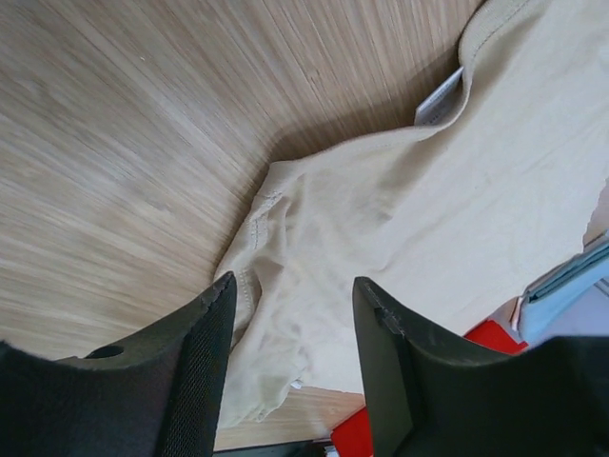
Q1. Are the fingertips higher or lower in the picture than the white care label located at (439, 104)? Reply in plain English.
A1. In the picture, the fingertips appear lower than the white care label located at (439, 104).

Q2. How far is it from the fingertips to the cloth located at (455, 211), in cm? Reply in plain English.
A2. The gap between the jaw tips and the cloth located at (455, 211) is about 21.2 cm.

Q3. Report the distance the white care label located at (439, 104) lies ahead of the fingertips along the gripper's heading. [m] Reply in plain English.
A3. To be level with the white care label located at (439, 104), the gripper must still advance 0.107 m.

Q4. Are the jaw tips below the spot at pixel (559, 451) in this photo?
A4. No.

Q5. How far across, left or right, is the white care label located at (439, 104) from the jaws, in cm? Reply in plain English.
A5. Compared with the fingertips, the white care label located at (439, 104) sits off to the side by 8.0 cm right.

